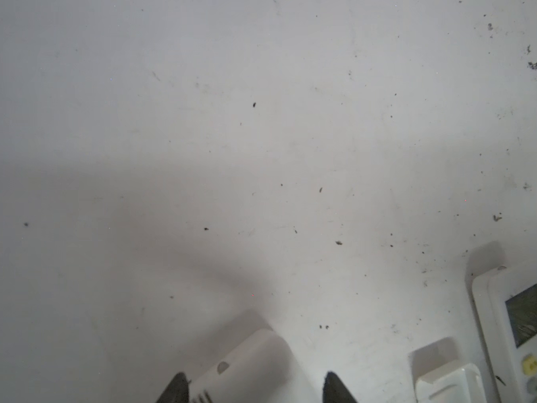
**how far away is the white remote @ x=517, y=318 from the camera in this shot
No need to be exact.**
Approximately 0.16 m

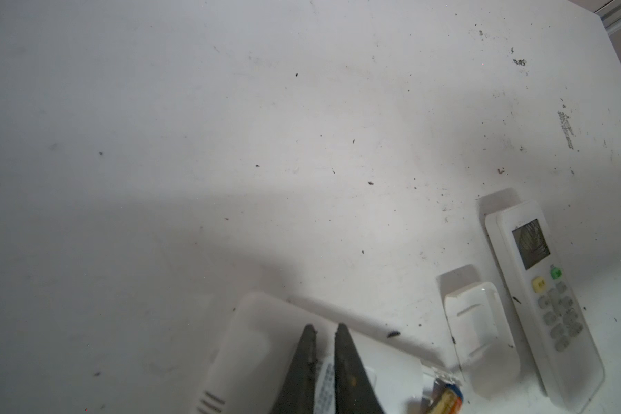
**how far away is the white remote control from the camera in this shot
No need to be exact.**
Approximately 0.16 m

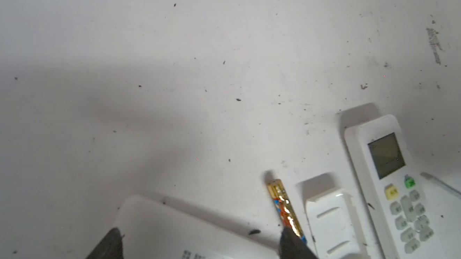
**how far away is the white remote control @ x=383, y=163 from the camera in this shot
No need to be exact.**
Approximately 0.19 m

